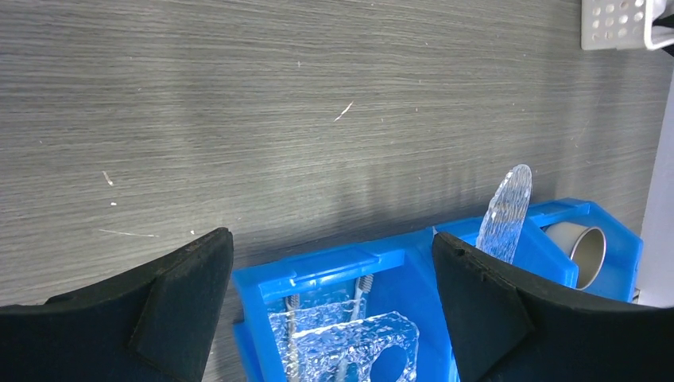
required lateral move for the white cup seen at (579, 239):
Right
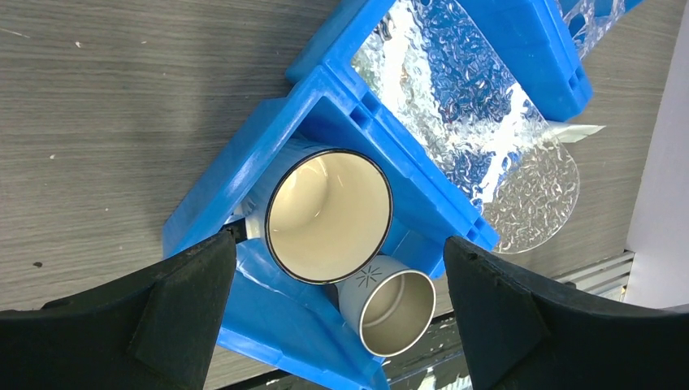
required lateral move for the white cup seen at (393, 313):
Right
